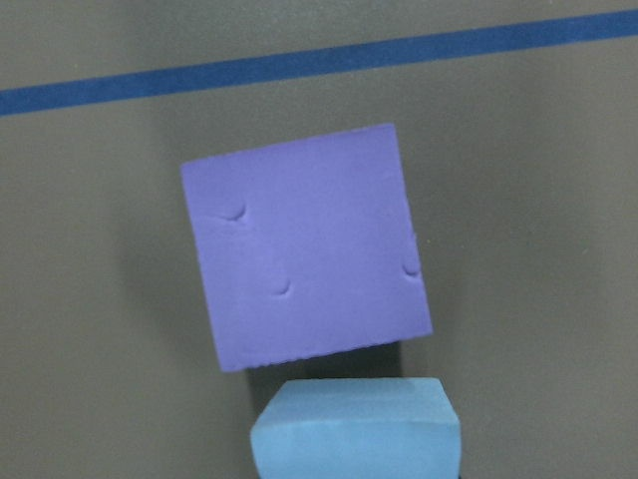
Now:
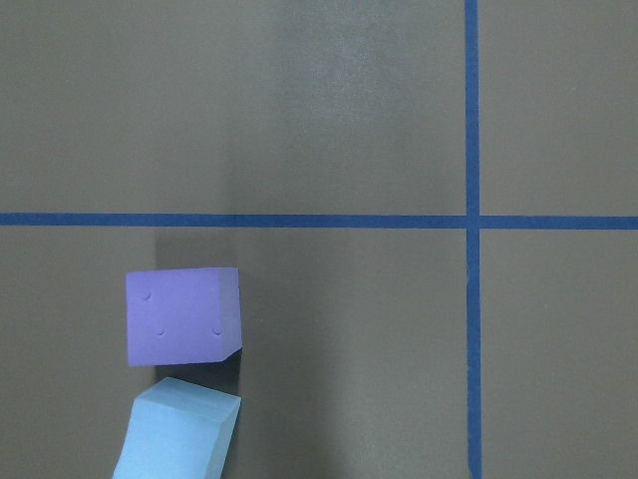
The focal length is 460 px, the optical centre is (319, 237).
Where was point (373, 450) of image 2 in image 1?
out of view
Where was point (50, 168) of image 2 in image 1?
out of view
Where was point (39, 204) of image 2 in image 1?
out of view
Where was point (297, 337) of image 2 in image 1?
[500, 264]
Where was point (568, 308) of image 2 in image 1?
out of view
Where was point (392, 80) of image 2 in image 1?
out of view
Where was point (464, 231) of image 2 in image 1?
out of view
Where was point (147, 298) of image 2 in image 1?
[238, 216]
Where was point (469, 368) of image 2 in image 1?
out of view
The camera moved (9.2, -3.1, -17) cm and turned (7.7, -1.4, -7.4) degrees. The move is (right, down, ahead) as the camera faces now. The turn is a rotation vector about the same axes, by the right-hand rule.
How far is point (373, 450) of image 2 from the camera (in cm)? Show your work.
Same point in image 1: out of view, so can't triangulate
Depth by eye ~ 34.6 cm
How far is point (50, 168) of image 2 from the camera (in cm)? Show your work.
Same point in image 1: out of view, so can't triangulate
Depth by eye ~ 37.1 cm
